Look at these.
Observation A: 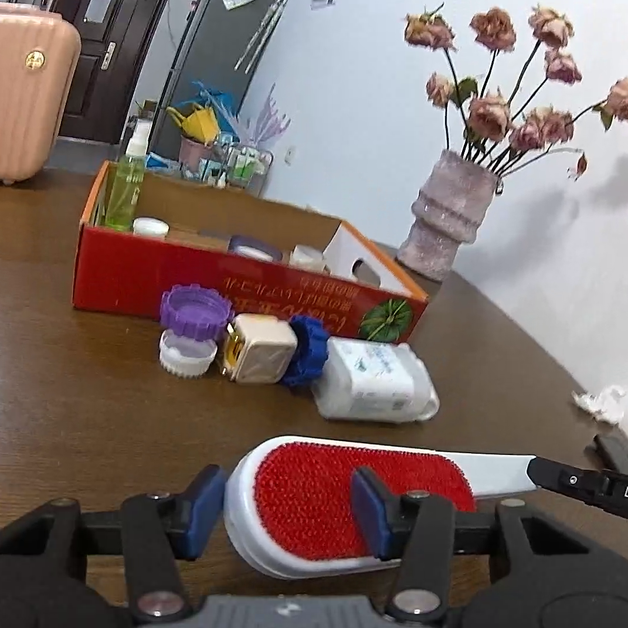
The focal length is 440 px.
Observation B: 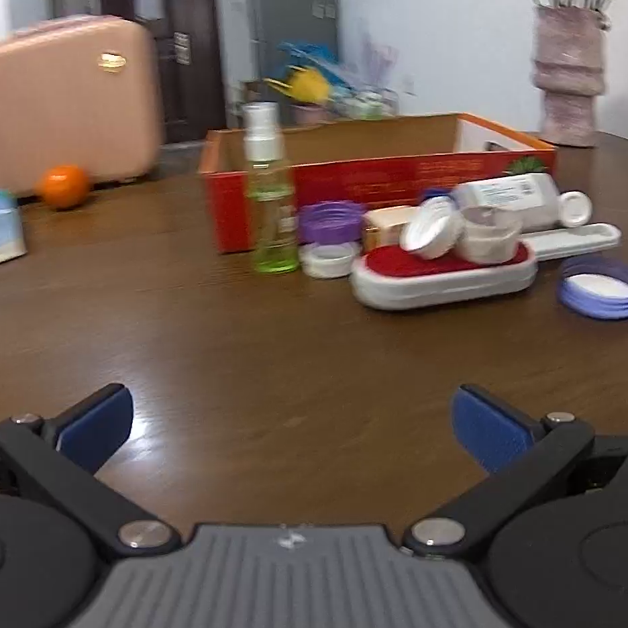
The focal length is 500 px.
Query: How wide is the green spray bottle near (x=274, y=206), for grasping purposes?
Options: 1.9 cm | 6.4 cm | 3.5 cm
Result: 3.5 cm
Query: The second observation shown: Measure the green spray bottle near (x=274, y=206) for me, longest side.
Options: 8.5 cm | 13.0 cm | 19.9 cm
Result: 13.0 cm
